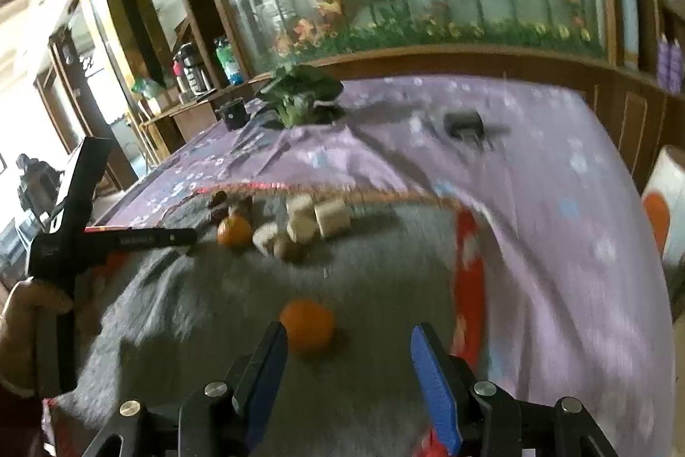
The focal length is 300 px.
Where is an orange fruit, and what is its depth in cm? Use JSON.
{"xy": [307, 322], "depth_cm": 17.4}
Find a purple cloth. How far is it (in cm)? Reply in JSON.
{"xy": [578, 309], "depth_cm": 15.7}
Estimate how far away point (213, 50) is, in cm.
137.0
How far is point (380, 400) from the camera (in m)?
0.155
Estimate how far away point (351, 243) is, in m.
0.252
